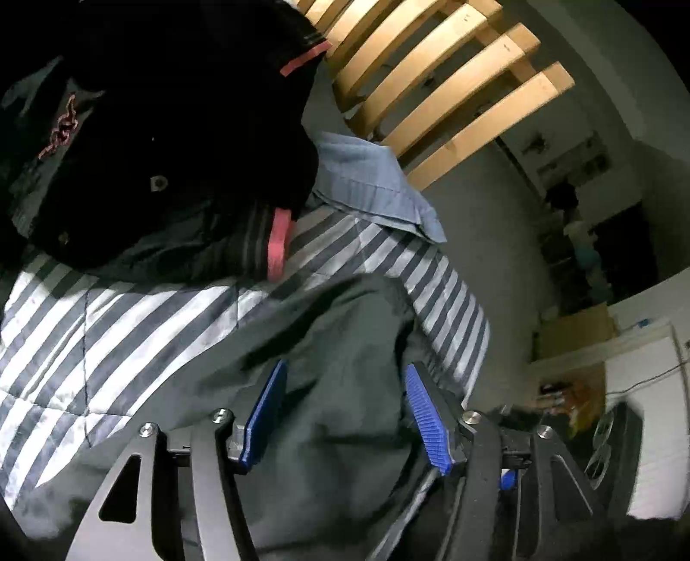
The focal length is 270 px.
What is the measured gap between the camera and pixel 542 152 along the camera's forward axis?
2.76 meters

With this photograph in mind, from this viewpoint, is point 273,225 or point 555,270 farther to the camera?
point 555,270

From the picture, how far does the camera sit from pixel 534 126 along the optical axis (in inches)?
103.17

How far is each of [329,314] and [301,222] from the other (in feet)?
0.28

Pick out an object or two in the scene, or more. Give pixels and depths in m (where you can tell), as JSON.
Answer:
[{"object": "striped quilt", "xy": [108, 328]}, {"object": "folded blue-grey garment", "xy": [371, 190], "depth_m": 0.270}]

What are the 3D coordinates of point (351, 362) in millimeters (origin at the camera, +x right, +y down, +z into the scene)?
(4, 51, 193)

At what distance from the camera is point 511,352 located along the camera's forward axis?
1593mm

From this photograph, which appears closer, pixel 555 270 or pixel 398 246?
pixel 398 246

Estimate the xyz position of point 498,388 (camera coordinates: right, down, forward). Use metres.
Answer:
(0.960, 0.597, 1.412)

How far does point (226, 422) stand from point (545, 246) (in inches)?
155.40

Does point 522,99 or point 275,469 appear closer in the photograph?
point 275,469

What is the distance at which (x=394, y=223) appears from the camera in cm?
28.1

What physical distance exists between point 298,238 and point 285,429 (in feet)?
0.49

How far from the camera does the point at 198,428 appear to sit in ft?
0.21

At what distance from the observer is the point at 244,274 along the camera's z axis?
186 millimetres

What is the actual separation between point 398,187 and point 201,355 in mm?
264

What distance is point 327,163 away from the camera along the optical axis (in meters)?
0.25

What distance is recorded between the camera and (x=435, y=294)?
0.978 feet
